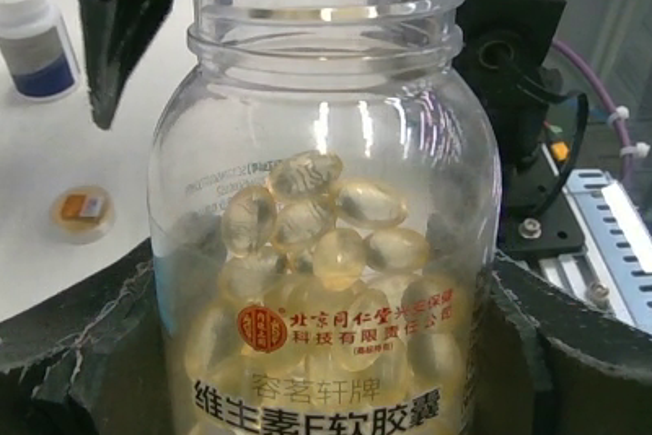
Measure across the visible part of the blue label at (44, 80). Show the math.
True span ≈ 4.2 cm
Endpoints: (19, 91), (71, 70)
Span in pixels = √((71 − 19)² + (91 − 70)²) = 56 px
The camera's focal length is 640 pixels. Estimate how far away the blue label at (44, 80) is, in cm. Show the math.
Depth = focal length × true span ÷ span in pixels = 640 × 4.2 ÷ 56 = 48.0 cm
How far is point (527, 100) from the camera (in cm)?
38.7
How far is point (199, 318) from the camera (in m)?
0.080
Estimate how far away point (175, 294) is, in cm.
8.4
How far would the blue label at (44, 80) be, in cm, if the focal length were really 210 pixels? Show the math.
Depth = focal length × true span ÷ span in pixels = 210 × 4.2 ÷ 56 = 15.8 cm
